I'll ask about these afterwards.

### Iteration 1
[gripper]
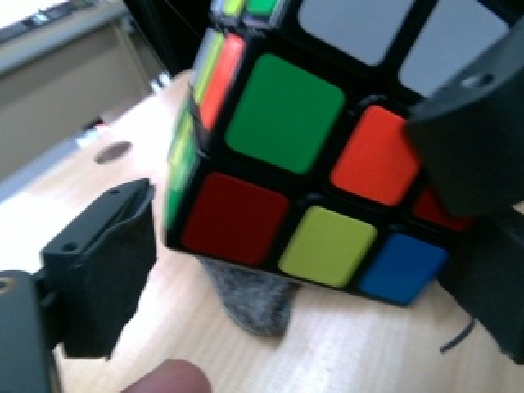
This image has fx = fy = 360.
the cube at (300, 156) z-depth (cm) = 9
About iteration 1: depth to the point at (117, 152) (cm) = 43
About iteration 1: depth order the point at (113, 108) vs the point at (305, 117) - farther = point at (113, 108)

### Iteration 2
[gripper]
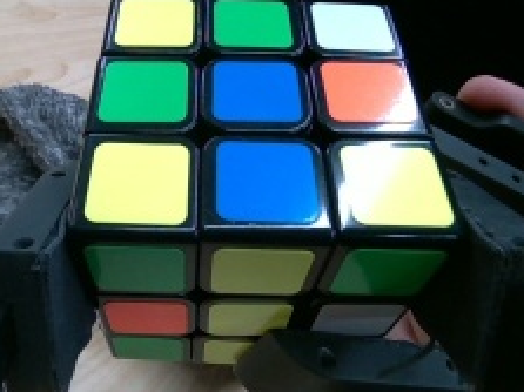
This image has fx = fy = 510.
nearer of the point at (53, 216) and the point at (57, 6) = point at (53, 216)

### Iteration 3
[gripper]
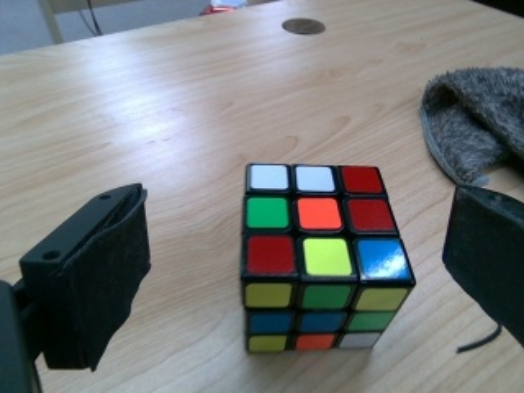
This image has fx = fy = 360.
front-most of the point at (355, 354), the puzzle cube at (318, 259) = puzzle cube at (318, 259)
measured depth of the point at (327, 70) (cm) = 32
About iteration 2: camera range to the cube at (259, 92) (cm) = 9
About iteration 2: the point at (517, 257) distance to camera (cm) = 7
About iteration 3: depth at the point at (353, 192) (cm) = 14
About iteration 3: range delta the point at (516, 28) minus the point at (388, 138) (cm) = 15
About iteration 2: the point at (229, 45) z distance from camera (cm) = 10
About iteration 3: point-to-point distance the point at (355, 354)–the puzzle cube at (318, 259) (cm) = 6
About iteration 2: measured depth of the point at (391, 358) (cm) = 12
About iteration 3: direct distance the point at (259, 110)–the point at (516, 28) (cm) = 35
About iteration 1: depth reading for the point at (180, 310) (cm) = 22
